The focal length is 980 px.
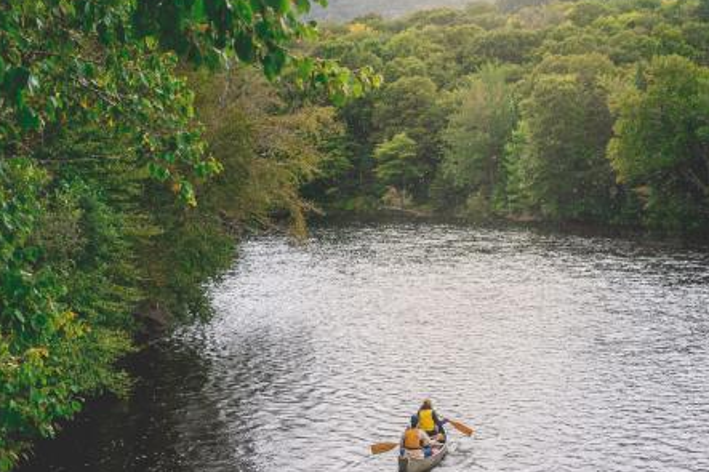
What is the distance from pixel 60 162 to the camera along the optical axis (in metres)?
22.3

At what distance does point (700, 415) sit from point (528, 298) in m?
18.8

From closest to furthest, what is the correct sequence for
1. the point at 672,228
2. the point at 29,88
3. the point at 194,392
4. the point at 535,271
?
the point at 29,88
the point at 194,392
the point at 535,271
the point at 672,228

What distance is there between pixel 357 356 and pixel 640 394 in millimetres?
10858

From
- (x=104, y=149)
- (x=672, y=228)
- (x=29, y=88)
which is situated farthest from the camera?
(x=672, y=228)

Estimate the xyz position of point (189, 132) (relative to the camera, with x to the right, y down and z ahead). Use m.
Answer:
(-1.58, -1.04, 9.86)

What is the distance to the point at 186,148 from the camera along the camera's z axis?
31.9ft

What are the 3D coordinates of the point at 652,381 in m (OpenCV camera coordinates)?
(9.83, 4.82, 32.01)

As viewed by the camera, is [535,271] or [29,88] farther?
[535,271]

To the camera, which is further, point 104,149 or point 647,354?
point 647,354

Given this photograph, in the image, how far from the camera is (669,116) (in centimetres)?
7563

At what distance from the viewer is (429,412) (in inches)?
1032

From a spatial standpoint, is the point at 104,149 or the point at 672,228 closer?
the point at 104,149

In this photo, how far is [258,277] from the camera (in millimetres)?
54676

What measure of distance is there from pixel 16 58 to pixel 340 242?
205ft

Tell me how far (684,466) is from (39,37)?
2082 centimetres

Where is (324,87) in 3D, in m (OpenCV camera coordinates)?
(-0.26, -1.30, 8.58)

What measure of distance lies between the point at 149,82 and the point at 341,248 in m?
57.4

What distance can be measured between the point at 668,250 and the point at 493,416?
36.4 m

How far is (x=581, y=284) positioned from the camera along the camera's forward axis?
50.6 meters

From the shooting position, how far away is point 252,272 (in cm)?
5629

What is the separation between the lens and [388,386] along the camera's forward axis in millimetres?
33289

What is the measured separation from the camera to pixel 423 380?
34.0 metres
